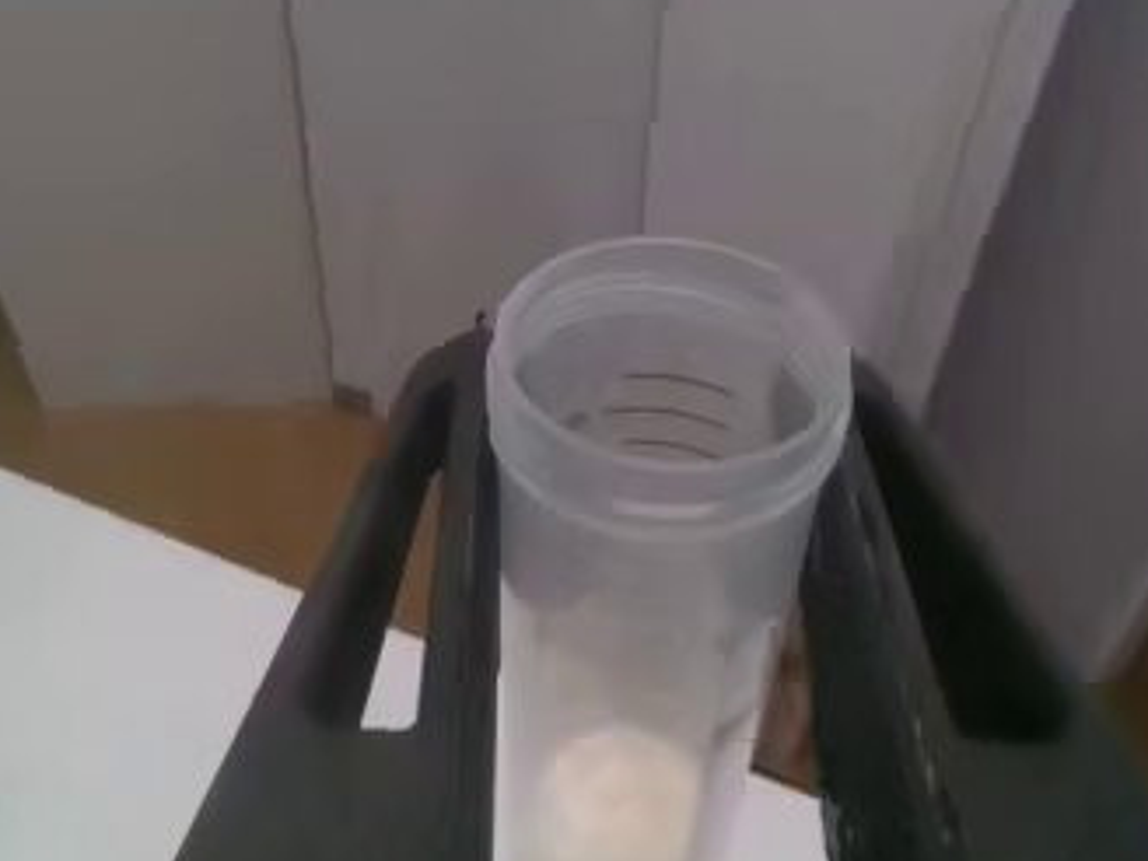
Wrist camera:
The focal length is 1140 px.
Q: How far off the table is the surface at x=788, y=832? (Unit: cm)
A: roughly 0.0cm
